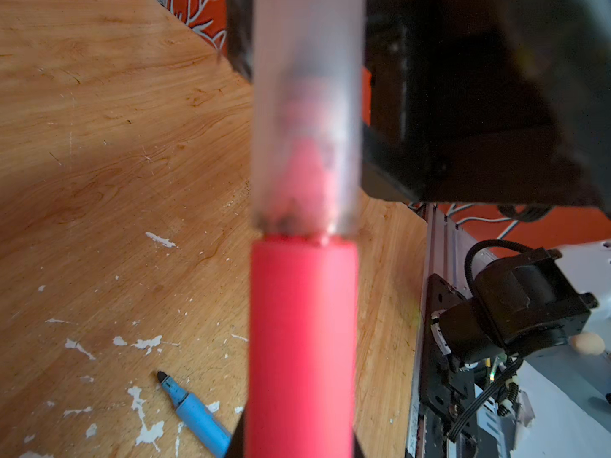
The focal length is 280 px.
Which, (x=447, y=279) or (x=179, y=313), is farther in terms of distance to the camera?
(x=447, y=279)

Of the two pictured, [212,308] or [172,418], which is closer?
[172,418]

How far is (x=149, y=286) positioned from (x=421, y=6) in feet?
0.813

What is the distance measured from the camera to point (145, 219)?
0.874 feet

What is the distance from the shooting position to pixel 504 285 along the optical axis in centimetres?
30.5

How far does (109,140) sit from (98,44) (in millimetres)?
185

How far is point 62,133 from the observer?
0.890 feet

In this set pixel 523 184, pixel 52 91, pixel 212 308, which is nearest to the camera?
pixel 523 184

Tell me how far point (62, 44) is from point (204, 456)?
1.520 ft

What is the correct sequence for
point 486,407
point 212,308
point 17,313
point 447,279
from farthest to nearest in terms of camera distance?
point 447,279, point 486,407, point 212,308, point 17,313

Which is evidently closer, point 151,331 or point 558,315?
point 151,331

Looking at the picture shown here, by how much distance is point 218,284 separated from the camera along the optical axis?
26.8 cm

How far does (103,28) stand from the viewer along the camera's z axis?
400 mm

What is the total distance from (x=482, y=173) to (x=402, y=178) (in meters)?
0.023

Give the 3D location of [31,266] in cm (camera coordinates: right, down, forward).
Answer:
(-20.4, 2.6, 19.8)

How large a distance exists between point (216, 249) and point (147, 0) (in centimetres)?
52.9

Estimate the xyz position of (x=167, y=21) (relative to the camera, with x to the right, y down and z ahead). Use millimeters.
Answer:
(-258, -363, 509)

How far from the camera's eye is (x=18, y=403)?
0.524 feet

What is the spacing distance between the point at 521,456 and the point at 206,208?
441 millimetres

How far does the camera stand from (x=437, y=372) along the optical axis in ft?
1.124

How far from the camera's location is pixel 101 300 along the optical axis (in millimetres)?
210

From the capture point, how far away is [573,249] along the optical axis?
0.298 meters

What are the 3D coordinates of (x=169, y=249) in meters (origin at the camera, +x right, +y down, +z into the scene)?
(-0.129, 0.017, 0.262)
